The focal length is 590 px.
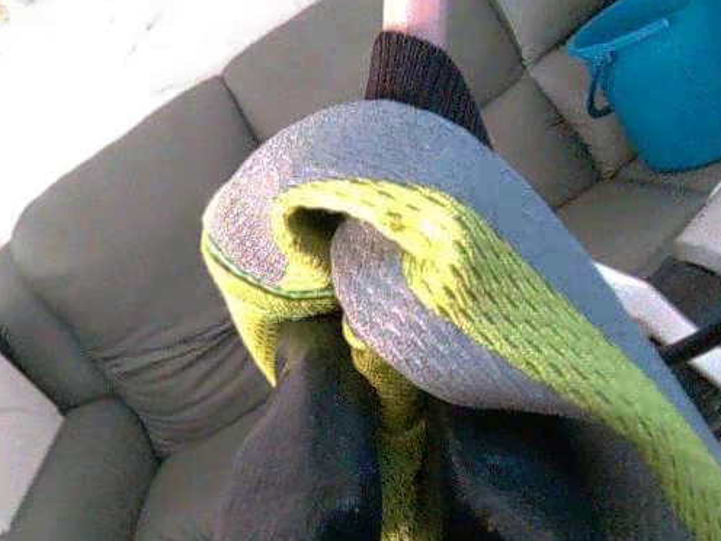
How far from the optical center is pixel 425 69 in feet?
0.32

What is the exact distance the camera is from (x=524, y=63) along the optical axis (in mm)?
1087

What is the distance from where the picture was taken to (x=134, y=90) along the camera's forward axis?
1148 millimetres

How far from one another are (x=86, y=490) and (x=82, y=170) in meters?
0.56

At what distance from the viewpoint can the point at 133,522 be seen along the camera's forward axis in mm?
900

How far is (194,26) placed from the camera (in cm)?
112.9

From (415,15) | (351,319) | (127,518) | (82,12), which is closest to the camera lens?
(351,319)

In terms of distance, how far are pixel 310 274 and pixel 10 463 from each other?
3.376 ft

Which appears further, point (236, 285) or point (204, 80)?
point (204, 80)

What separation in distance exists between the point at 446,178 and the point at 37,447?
109.1cm

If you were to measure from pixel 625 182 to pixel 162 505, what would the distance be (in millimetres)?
927

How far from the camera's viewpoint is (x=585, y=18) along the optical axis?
3.532 ft

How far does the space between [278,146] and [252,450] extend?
0.04 m

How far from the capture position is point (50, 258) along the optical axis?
100.9 cm

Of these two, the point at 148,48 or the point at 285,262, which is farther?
the point at 148,48

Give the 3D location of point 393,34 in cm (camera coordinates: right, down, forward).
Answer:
(0.6, -4.0, 10.2)

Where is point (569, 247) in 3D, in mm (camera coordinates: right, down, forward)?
(23, -3, 67)

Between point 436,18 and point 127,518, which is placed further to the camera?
point 127,518

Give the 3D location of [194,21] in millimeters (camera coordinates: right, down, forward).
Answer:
(-318, -475, 1126)

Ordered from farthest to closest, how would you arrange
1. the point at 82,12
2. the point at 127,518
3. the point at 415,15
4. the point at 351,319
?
the point at 82,12 > the point at 127,518 > the point at 415,15 > the point at 351,319

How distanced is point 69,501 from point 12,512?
0.08m

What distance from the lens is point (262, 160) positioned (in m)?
0.08

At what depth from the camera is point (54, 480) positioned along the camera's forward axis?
0.90 m
